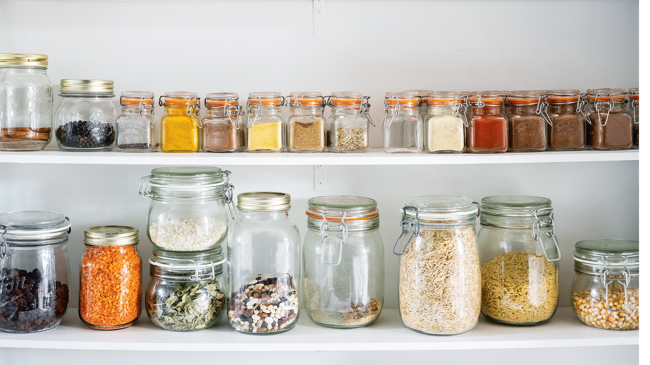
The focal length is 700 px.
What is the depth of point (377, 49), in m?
1.02
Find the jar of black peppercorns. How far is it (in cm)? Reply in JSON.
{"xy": [86, 116], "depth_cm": 93.0}
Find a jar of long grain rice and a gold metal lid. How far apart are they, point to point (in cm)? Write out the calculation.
Jar of long grain rice: at (439, 265), depth: about 88.9 cm
Gold metal lid: at (110, 236), depth: about 91.7 cm
Difference across the image: about 42.8 cm
Depth difference = 91.7 - 88.9 = 2.8 cm
Distance = sqrt(difference across the image^2 + depth difference^2) = sqrt(42.8^2 + 2.8^2) = 42.9 cm
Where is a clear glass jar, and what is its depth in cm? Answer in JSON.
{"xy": [264, 264], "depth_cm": 94.1}
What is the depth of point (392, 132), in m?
0.94
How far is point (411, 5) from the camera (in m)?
1.01
